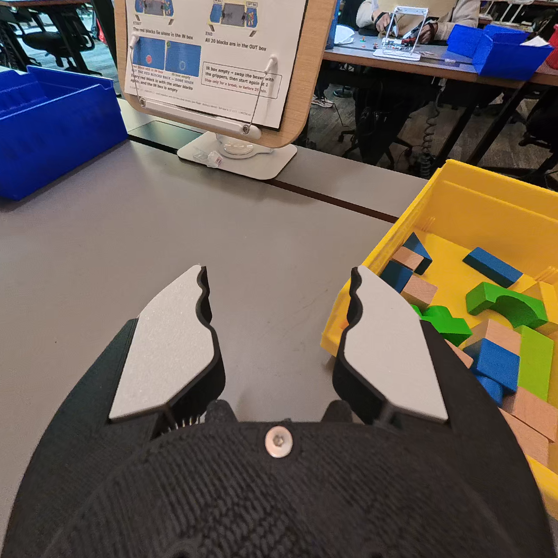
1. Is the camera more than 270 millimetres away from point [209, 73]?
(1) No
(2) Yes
(2) Yes
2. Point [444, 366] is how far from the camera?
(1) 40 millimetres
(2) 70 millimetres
(2) 70 millimetres
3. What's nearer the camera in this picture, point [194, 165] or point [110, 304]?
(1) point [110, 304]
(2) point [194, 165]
(1) point [110, 304]
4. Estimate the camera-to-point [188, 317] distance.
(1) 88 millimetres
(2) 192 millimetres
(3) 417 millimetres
(1) 88 millimetres
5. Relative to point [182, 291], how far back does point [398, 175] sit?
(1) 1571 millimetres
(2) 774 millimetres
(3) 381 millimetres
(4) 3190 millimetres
(3) 381 millimetres
